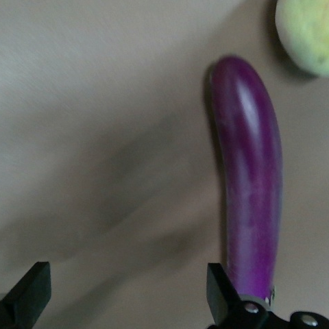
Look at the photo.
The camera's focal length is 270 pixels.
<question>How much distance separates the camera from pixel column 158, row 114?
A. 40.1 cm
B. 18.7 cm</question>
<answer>B</answer>
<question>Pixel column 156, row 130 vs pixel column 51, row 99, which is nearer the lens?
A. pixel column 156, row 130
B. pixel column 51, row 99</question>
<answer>B</answer>
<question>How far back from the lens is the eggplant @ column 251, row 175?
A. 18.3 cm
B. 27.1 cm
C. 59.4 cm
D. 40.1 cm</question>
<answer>A</answer>
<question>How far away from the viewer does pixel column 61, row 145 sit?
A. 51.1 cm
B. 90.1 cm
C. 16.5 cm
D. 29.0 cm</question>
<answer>C</answer>
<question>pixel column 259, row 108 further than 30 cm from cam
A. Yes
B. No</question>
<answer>B</answer>
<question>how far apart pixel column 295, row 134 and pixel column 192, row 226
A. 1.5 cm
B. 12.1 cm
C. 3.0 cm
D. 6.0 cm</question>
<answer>B</answer>
